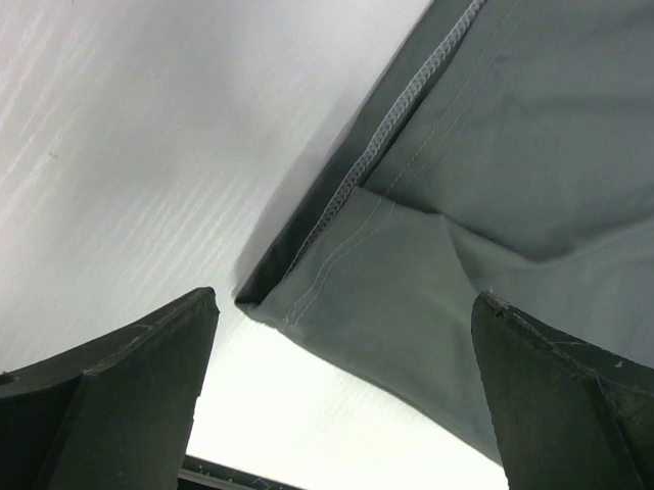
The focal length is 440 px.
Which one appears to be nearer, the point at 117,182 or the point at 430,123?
the point at 117,182

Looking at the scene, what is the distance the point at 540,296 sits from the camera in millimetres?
272

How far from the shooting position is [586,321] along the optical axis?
11.53 inches

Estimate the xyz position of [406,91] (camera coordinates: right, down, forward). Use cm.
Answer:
(3.7, -7.1, 20.3)

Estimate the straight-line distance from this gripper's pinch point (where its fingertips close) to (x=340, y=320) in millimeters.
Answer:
90

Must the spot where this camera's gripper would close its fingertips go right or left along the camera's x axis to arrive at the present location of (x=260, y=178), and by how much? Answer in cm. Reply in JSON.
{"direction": "left", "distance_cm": 3.4}

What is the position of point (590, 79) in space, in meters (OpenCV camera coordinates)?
(0.140, -0.088, 0.229)

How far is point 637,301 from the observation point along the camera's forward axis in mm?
301

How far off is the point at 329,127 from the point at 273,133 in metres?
0.026

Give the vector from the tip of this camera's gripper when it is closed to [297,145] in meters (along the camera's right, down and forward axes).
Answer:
(-0.017, -0.064, 0.049)

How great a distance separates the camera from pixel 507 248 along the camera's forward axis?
251 mm

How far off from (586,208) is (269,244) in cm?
19.0

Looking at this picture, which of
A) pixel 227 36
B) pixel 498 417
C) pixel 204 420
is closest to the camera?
pixel 498 417

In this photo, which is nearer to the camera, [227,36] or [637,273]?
[227,36]

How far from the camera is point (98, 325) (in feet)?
0.660

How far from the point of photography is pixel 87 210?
0.183 m

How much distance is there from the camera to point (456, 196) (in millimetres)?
230

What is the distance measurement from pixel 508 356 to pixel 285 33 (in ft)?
0.486

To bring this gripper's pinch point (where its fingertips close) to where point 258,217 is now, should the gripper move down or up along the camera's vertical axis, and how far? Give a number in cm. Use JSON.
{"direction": "up", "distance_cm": 3.2}

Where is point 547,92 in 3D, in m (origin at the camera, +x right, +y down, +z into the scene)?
(0.114, -0.079, 0.224)

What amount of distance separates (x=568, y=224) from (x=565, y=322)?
0.071m

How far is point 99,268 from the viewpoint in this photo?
0.633 ft

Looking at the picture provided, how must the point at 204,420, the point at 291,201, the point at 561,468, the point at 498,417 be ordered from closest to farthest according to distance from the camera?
the point at 561,468 < the point at 498,417 < the point at 291,201 < the point at 204,420

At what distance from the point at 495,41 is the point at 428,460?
0.261 m

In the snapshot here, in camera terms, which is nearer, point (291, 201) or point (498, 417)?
point (498, 417)

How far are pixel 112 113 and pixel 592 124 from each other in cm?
24.0

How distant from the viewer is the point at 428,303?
9.81 inches
